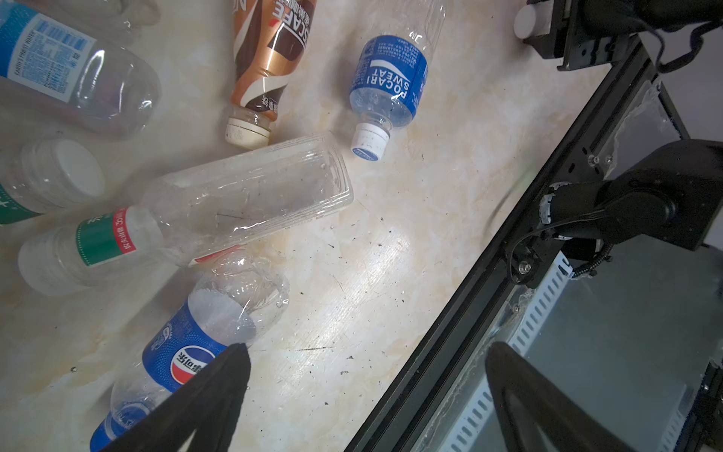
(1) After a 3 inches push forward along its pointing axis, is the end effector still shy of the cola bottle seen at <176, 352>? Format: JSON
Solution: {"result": false}
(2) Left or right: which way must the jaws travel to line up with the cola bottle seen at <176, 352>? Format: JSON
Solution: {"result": "left"}
